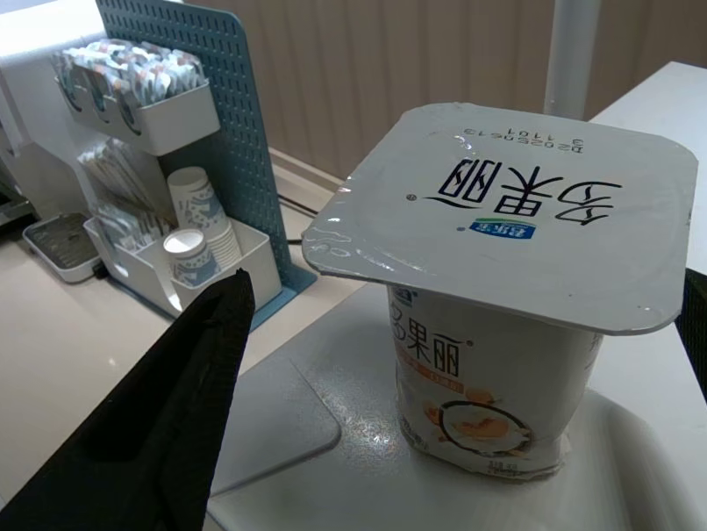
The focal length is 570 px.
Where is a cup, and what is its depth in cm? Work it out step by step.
Position in the image: (199, 209)
Edge pixels: (179, 169), (210, 236)
Size in the image = √((210 - 179)² + (236 - 169)²) = 74 px
Real size ≈ 10.2 cm
Distance = focal length × real size / size in the image = 570 × 10.2 / 74 = 78.6 cm
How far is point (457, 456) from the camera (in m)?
0.126
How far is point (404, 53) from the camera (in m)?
0.831
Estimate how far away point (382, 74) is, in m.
0.883
